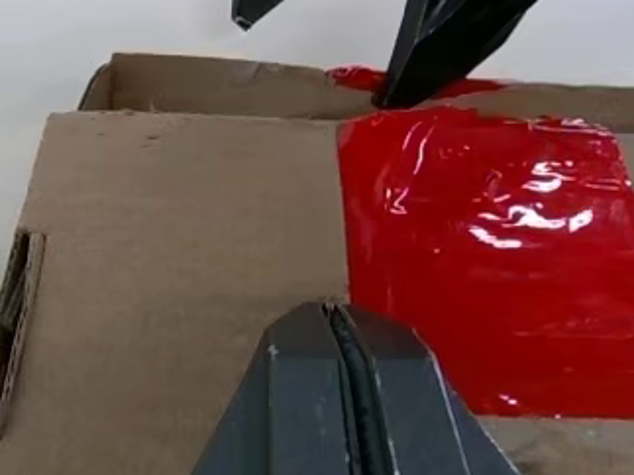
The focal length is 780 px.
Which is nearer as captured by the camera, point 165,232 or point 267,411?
point 267,411

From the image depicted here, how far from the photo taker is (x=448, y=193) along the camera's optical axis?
0.122m

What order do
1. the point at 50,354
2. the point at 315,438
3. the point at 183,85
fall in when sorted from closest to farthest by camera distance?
the point at 315,438, the point at 50,354, the point at 183,85

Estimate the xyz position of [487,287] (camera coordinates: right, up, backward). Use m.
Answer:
(0.024, -0.007, -0.111)

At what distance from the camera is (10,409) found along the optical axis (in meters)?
0.092

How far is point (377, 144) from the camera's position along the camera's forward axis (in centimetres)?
12.9

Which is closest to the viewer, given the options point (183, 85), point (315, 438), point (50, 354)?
point (315, 438)

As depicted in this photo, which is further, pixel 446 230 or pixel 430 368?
pixel 446 230

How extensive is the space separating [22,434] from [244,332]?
3.1 cm

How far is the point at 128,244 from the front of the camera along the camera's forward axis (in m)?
0.113

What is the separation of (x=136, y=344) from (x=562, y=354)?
56mm

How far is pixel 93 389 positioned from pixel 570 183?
0.263 feet

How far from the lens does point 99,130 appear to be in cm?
13.0

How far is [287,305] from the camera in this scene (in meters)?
0.106

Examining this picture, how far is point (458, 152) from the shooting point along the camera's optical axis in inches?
5.00

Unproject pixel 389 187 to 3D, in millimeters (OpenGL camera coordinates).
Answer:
(11, 8, -123)

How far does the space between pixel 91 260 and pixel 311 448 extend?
2.37 inches

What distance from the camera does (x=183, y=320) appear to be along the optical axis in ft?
0.338

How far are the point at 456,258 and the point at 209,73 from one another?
0.241ft

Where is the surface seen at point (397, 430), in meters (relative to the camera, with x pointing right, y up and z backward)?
(0.007, -0.016, -0.065)

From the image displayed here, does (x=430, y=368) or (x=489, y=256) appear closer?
(x=430, y=368)

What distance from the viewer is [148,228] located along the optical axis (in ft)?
0.378
